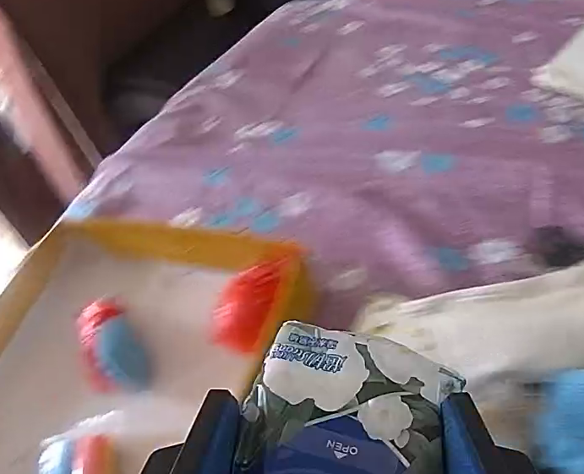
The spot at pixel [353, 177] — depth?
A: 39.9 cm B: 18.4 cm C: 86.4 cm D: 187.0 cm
A
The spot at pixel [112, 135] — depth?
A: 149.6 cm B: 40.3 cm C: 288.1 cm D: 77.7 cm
A
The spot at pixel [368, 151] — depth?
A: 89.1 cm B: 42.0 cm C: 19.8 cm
B
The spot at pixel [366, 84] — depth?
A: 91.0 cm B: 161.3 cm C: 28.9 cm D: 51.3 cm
D
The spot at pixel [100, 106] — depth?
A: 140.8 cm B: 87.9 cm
A
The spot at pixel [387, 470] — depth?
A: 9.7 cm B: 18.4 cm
A
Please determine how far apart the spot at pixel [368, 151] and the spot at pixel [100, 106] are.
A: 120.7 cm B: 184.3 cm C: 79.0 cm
A
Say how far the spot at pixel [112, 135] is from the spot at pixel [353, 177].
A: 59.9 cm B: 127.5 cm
B
